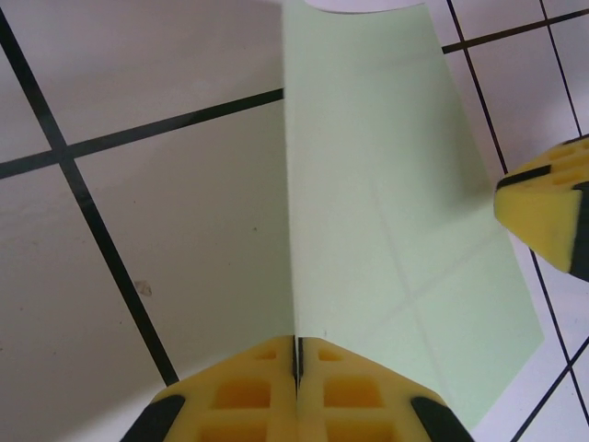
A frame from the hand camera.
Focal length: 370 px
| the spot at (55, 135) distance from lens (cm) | 10.1 |
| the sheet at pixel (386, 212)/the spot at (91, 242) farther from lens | sheet at pixel (386, 212) |
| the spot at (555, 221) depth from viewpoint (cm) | 13.7 |
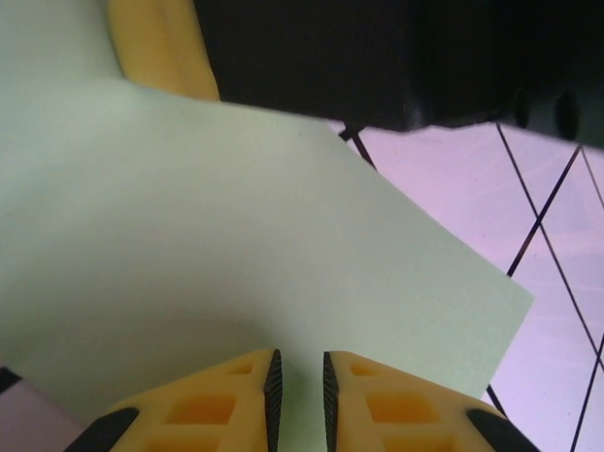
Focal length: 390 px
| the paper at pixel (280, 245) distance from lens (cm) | 10.9 |
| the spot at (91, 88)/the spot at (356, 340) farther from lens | spot at (356, 340) |
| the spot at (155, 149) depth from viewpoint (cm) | 9.2 |
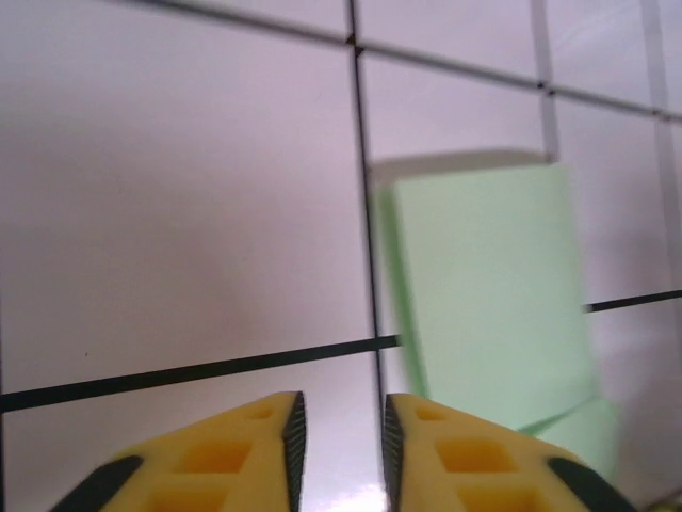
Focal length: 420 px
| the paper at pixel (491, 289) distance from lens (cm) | 16.4 |
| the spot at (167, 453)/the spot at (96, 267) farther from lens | spot at (96, 267) |
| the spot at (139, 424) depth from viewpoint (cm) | 10.4 |
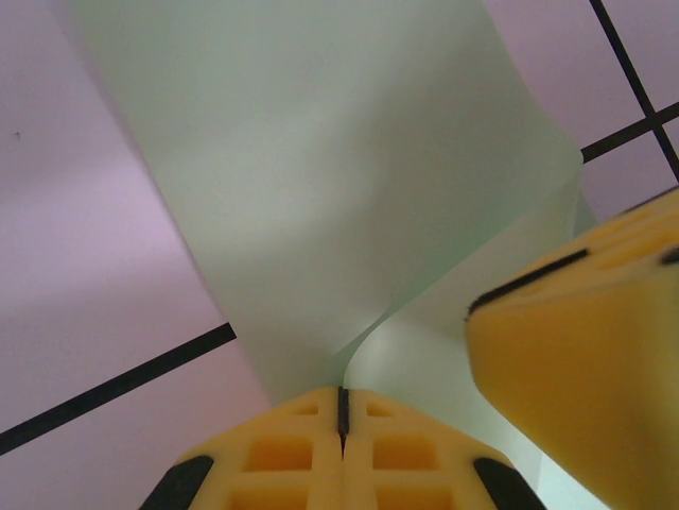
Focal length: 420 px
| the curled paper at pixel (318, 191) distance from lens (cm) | 10.1 |
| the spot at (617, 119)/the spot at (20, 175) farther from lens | spot at (617, 119) |
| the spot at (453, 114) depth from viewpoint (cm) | 11.0 |
